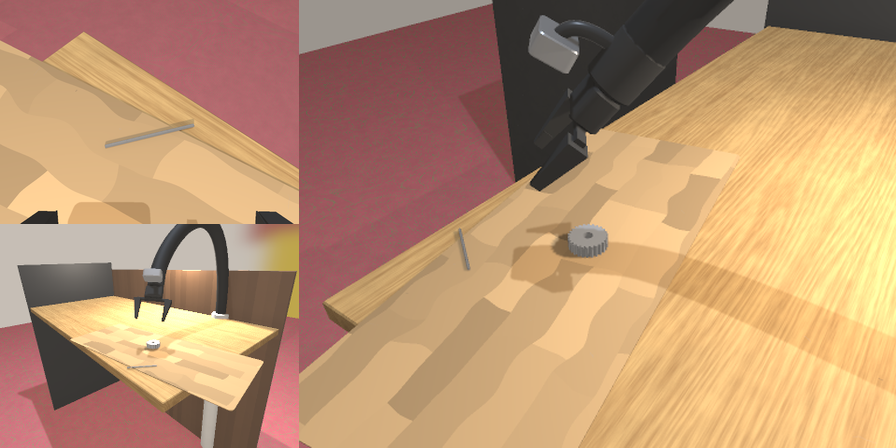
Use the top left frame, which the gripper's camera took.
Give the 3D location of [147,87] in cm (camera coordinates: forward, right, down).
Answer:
(28.7, -0.2, -2.5)

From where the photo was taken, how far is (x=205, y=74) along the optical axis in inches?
58.66

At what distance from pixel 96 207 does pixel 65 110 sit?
0.318 feet

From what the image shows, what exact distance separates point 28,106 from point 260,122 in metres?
1.263

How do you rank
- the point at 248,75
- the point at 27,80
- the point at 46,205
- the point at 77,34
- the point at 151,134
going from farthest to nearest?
1. the point at 77,34
2. the point at 248,75
3. the point at 27,80
4. the point at 151,134
5. the point at 46,205

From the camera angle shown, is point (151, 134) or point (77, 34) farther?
point (77, 34)

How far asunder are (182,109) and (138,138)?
56mm

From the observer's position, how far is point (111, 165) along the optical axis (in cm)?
23.9

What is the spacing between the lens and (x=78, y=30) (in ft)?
5.308

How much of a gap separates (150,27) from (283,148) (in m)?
0.991

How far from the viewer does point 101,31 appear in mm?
1626

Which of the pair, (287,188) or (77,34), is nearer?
(287,188)

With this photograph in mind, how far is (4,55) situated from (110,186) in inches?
7.37

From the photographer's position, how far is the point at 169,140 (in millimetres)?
255

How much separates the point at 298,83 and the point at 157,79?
1440mm

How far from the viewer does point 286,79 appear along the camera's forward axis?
58.97 inches

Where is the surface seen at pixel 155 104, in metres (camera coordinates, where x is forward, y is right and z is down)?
(0.277, 0.006, -0.008)

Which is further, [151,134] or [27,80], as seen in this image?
[27,80]

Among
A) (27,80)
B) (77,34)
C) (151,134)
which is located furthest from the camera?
(77,34)

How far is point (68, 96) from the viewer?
10.81 inches

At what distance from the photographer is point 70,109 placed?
0.266m

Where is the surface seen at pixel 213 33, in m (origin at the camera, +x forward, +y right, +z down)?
(1.666, 0.382, -0.474)

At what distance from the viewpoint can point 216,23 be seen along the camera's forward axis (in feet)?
5.617
